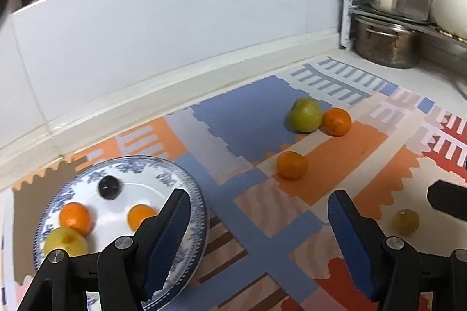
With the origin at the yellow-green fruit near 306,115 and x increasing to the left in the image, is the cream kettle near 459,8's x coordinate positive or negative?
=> negative
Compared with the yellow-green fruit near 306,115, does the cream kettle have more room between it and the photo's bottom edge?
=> yes
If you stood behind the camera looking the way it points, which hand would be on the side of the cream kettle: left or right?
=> right
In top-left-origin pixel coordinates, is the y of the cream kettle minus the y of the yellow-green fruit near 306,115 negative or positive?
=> negative
